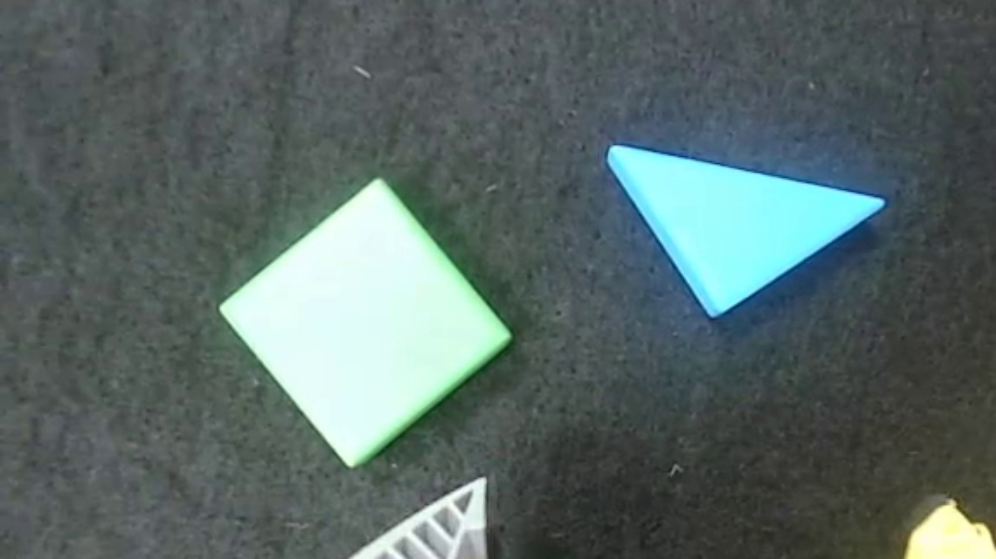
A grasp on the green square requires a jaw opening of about 35 mm.
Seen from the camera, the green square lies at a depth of 131 mm.
